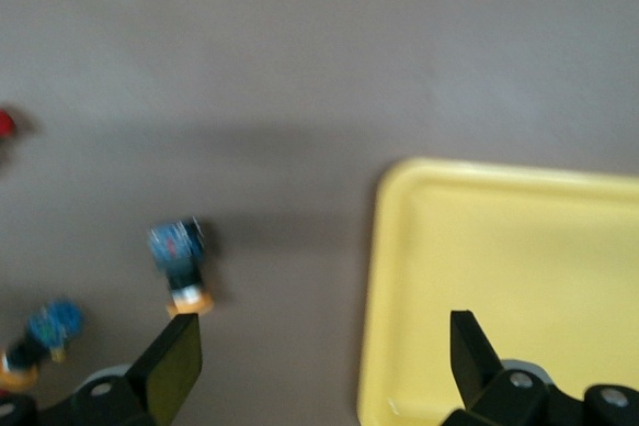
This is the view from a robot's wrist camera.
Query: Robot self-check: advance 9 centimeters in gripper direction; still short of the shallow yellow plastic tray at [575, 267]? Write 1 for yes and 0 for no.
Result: 1
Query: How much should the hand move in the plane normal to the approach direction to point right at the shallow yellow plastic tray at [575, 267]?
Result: right 21.3 centimeters, then down 5.8 centimeters
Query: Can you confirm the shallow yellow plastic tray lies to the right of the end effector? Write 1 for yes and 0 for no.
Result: 1
